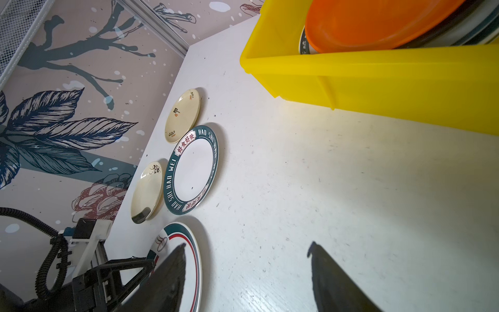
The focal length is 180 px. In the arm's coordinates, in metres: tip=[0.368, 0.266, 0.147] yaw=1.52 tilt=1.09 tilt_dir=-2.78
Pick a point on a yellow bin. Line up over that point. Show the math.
Yellow bin: pixel (437, 86)
Spot straight below the gripper: (323, 253)
Error right in the image ~ 0.116 m
Error up in the image ~ 0.096 m
Image right, in the arm's axes = (cos(yaw), sin(yaw)) = (cos(1.52), sin(1.52)) = (0.051, 0.999)
Image up, in the arm's axes = (-sin(yaw), cos(yaw)) = (-0.999, 0.051)
Move = error right * image right + error up * image up = 0.116 * (0.051, 0.999) + 0.096 * (-0.999, 0.051) = (-0.090, 0.121) m
New position = tip + move = (0.368, 0.266) + (-0.090, 0.121) = (0.278, 0.387) m
Length of the move = sqrt((-0.090)**2 + 0.121**2) = 0.151 m
Lined up already (within 0.02 m)? 0.151 >= 0.02, so no
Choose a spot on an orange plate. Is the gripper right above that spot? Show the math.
Orange plate: pixel (345, 25)
Spot straight below the gripper: (323, 253)
Error right in the image ~ 0.083 m
Error up in the image ~ 0.214 m
Image right, in the arm's axes = (cos(yaw), sin(yaw)) = (cos(1.52), sin(1.52)) = (0.051, 0.999)
Image up, in the arm's axes = (-sin(yaw), cos(yaw)) = (-0.999, 0.051)
Move = error right * image right + error up * image up = 0.083 * (0.051, 0.999) + 0.214 * (-0.999, 0.051) = (-0.210, 0.094) m
New position = tip + move = (0.368, 0.266) + (-0.210, 0.094) = (0.158, 0.360) m
Length of the move = sqrt((-0.210)**2 + 0.094**2) = 0.230 m
Lined up (within 0.02 m)? 0.230 >= 0.02, so no
